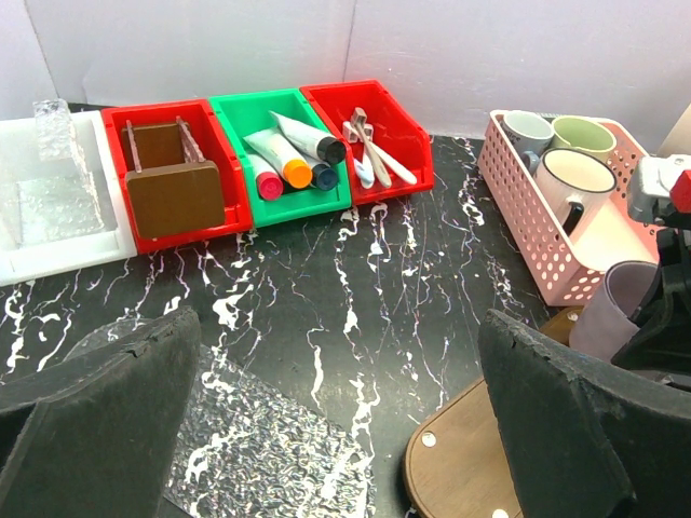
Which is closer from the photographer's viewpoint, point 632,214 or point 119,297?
point 632,214

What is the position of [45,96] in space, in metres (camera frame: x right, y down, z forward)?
(-0.405, -0.220, 0.626)

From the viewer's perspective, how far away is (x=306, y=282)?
50.4cm

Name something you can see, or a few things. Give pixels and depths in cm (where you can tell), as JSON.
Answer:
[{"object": "pink basket", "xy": [544, 243], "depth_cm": 52.5}, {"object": "clear bag", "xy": [263, 442]}]

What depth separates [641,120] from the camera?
0.77 m

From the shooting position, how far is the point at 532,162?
59.7cm

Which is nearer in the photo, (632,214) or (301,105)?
(632,214)

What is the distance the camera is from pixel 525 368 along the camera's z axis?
0.11m

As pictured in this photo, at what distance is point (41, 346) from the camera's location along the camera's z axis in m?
0.41

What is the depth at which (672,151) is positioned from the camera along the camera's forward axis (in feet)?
2.14

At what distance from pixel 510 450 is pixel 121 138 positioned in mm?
532

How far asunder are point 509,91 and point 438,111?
0.361ft

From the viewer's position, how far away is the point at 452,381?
0.45 metres

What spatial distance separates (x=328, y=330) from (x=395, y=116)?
12.61 inches

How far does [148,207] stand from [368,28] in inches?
15.88

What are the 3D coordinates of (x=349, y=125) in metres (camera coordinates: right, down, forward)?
(0.006, -0.190, 0.667)

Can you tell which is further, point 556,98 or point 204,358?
point 556,98

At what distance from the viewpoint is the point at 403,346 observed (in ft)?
1.53
